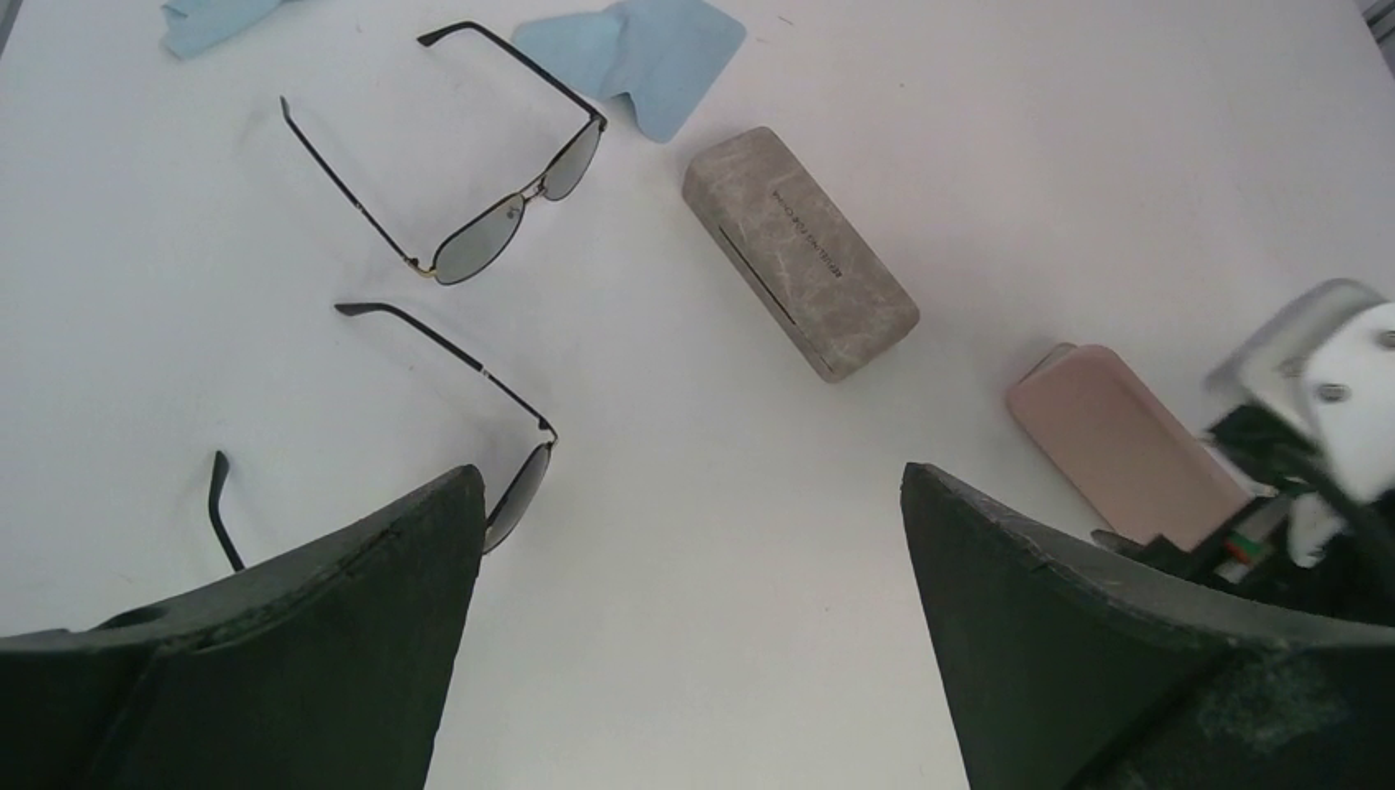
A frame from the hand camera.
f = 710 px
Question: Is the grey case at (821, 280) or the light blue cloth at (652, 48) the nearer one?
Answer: The grey case

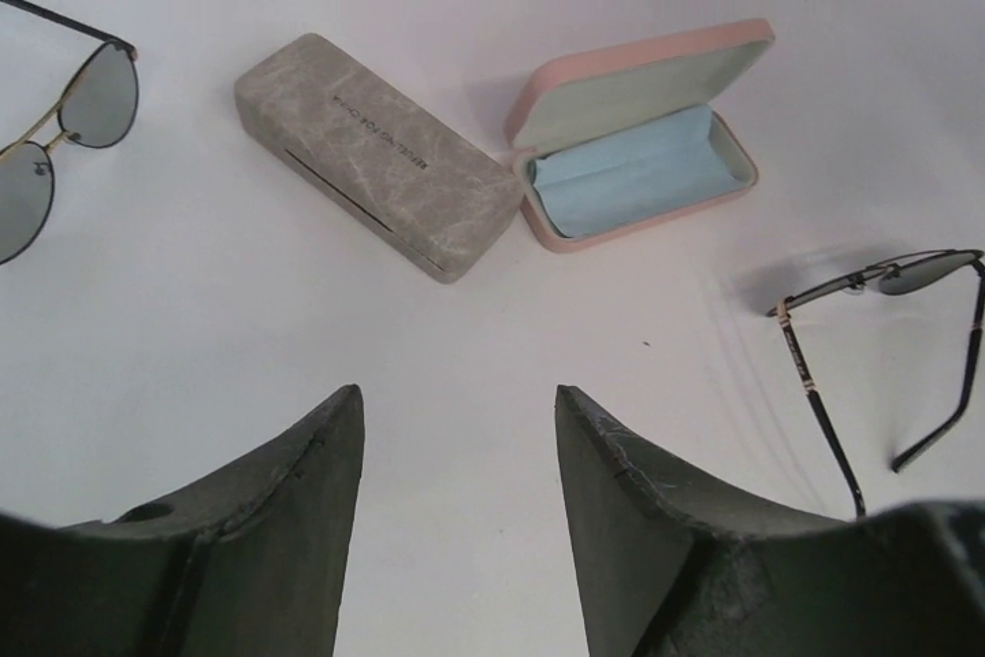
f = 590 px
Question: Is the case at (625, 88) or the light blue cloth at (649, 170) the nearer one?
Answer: The case

